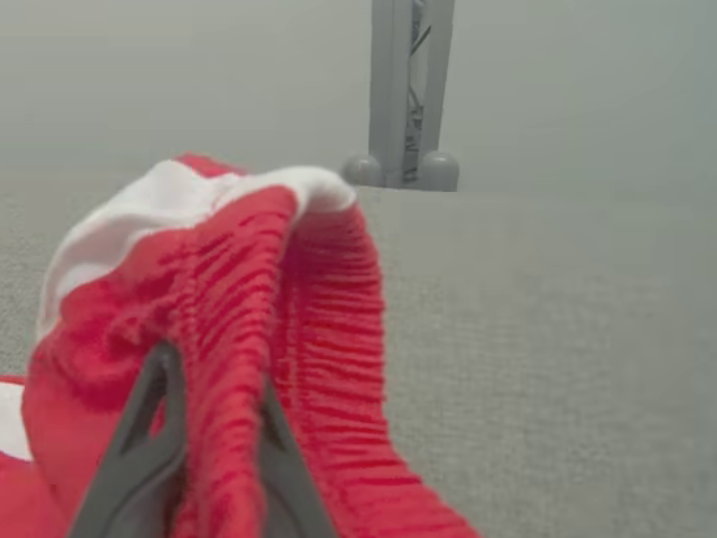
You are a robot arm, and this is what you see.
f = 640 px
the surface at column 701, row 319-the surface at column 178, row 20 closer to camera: The surface at column 701, row 319
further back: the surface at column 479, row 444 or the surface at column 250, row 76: The surface at column 250, row 76
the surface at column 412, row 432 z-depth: 9 inches
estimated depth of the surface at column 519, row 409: 10 inches
